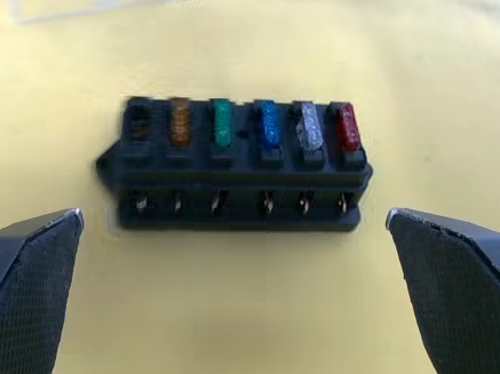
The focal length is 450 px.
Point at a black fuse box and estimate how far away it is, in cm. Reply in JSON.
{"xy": [217, 164], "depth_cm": 15.8}
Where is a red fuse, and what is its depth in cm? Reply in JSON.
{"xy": [349, 137], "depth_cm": 16.1}
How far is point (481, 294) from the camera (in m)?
0.069
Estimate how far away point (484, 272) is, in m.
0.069
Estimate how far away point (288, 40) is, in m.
0.245
